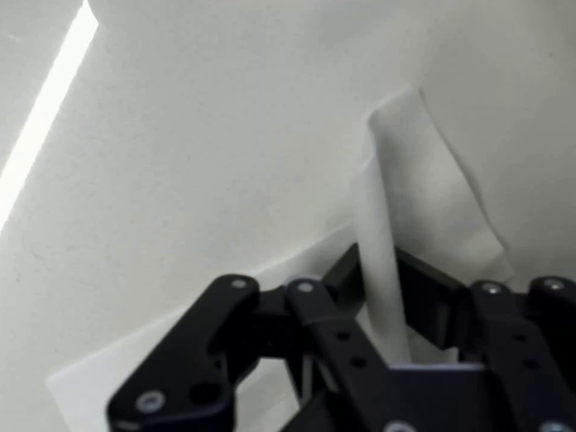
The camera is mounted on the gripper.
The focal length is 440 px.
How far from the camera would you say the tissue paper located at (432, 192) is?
around 16.1 cm
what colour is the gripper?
black
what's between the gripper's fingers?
a fold of the thin white sheet is between the gripper's fingers.
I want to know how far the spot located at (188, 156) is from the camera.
around 16.3 cm
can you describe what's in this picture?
a black robot gripper is pinching a thin white sheet, like tissue or cloth, over a pale, smooth surface with a bright streak of light on it.
